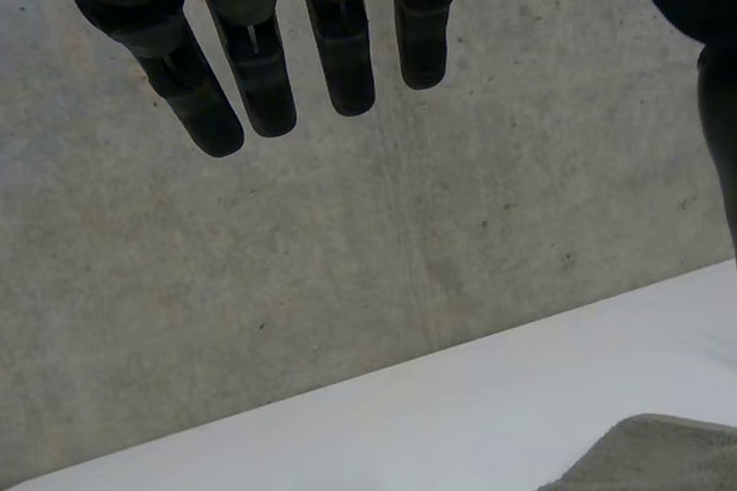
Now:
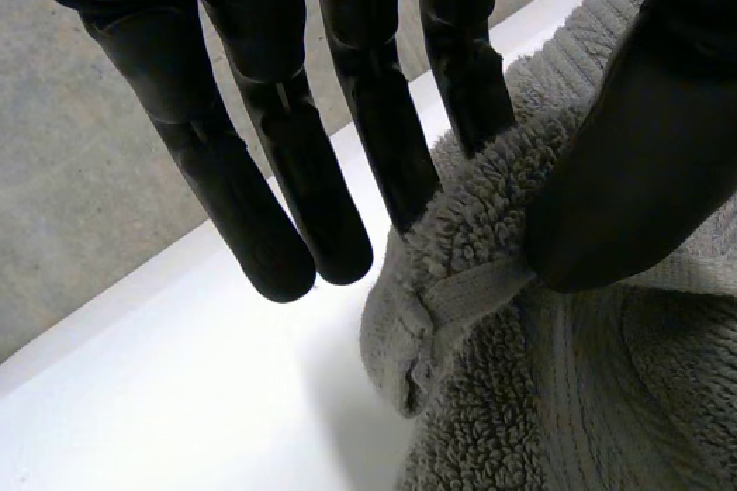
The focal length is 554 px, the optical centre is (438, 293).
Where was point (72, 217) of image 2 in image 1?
[131, 321]
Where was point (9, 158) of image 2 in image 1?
[99, 264]
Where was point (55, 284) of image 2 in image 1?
[96, 373]
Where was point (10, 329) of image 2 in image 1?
[44, 402]
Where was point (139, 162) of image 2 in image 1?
[203, 290]
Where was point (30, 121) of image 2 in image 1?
[127, 239]
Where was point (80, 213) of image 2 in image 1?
[139, 319]
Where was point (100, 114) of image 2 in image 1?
[184, 246]
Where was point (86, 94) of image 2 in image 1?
[179, 228]
